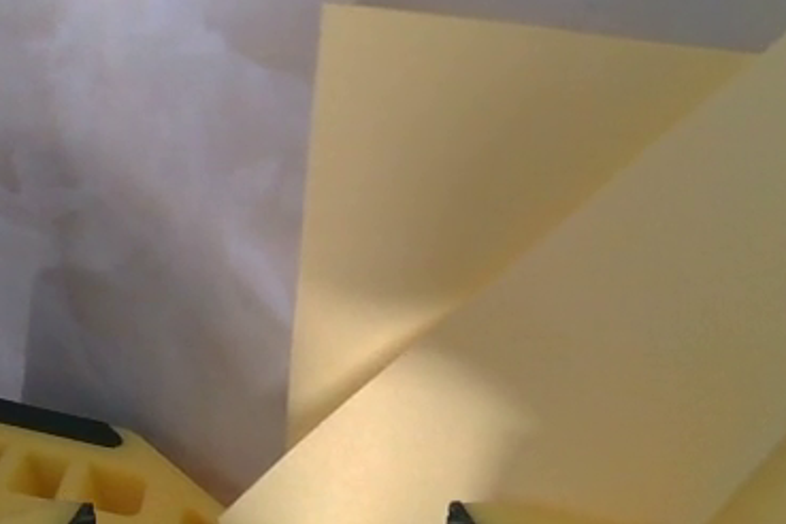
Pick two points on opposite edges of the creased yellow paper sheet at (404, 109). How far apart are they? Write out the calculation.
Real size ≈ 4.1 cm
Edge pixels: (324, 14), (522, 250)
Size in the image = √((522 - 324)² + (250 - 14)²) = 308 px
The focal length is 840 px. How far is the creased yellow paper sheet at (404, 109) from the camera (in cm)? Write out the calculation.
Distance = focal length × real size / size in the image = 840 × 4.1 / 308 = 11.2 cm
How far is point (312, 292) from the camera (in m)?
0.12
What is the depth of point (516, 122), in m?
0.10
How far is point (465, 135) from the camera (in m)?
0.10
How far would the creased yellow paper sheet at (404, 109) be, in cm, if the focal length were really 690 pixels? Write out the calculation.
Distance = focal length × real size / size in the image = 690 × 4.1 / 308 = 9.2 cm
